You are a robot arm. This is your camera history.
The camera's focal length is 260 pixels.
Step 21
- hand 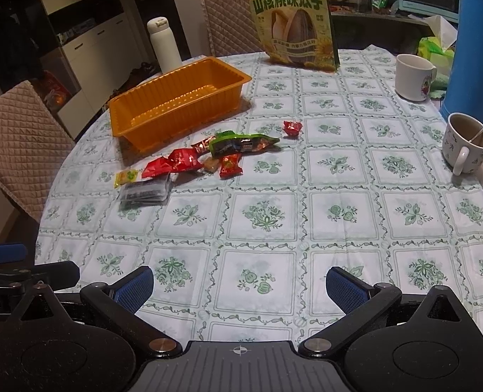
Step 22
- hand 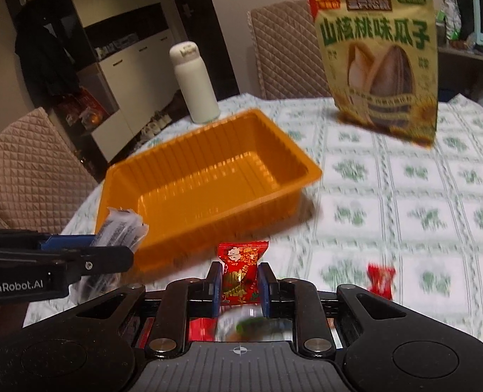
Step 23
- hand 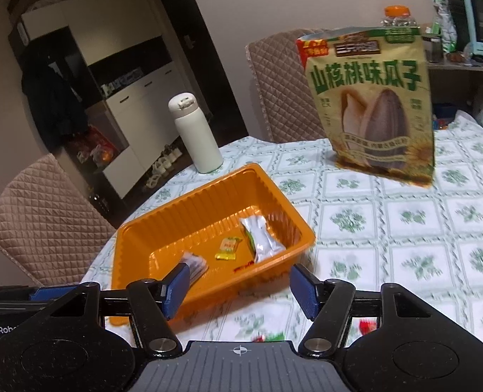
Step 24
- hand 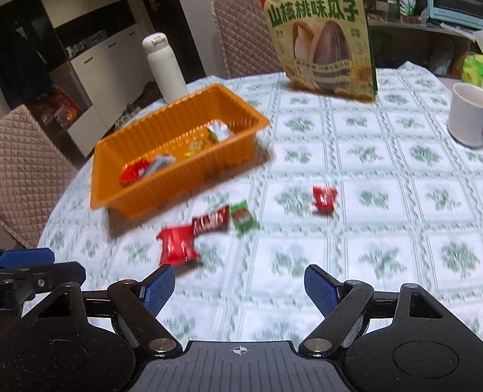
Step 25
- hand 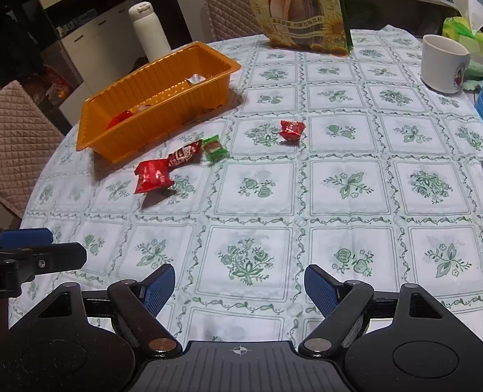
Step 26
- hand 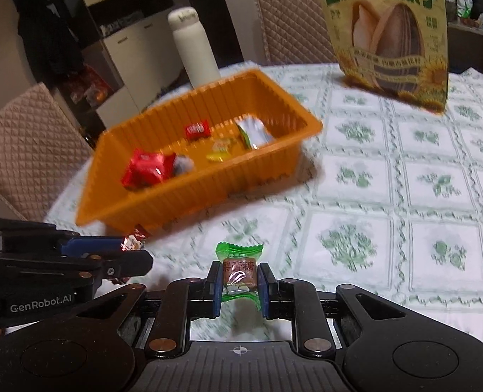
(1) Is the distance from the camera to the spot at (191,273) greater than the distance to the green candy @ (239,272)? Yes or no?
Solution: Yes.
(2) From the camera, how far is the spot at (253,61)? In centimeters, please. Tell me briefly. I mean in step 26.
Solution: The spot at (253,61) sits about 130.4 centimetres away.
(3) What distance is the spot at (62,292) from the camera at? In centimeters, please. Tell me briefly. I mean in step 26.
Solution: That's 10.3 centimetres.
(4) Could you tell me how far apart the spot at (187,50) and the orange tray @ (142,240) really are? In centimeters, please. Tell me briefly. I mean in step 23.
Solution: roughly 304.8 centimetres
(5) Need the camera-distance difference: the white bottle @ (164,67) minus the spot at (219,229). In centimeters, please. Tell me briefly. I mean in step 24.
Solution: Something like 24.1 centimetres.
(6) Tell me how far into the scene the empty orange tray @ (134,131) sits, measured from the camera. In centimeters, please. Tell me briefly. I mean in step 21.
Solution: The empty orange tray @ (134,131) sits about 42.2 centimetres away.
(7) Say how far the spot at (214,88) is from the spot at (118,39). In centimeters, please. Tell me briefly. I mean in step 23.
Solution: It comes to 133.3 centimetres.
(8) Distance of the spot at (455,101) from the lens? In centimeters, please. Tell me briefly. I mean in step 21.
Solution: About 34.6 centimetres.
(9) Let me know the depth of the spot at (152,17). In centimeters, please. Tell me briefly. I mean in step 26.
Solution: The spot at (152,17) sits about 211.1 centimetres away.
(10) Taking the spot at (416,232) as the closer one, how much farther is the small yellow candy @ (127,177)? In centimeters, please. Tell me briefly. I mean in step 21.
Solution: Around 15.0 centimetres, I think.
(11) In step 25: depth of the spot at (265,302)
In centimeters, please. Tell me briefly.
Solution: Close to 21.2 centimetres.
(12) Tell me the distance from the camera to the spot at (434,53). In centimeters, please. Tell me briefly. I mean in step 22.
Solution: Close to 24.3 centimetres.
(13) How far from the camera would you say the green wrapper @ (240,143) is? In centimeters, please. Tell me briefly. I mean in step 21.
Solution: 39.6 centimetres, roughly.
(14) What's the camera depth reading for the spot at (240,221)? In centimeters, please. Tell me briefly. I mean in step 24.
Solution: Roughly 30.7 centimetres from the viewpoint.
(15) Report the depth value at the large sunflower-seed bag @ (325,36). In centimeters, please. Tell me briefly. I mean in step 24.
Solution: Roughly 38.0 centimetres from the viewpoint.
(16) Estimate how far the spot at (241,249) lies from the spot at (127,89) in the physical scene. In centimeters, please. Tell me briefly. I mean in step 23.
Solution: The distance is about 233.9 centimetres.
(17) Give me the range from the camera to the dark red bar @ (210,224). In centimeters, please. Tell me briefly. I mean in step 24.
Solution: Somewhere near 31.6 centimetres.
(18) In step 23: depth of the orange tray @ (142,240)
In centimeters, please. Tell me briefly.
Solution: Approximately 44.0 centimetres.
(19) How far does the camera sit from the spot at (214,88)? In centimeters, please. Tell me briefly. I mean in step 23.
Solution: About 304.3 centimetres.
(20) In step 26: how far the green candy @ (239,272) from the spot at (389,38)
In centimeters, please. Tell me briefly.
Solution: About 36.1 centimetres.
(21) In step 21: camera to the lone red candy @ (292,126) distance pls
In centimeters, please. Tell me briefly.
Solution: The depth is 41.1 centimetres.
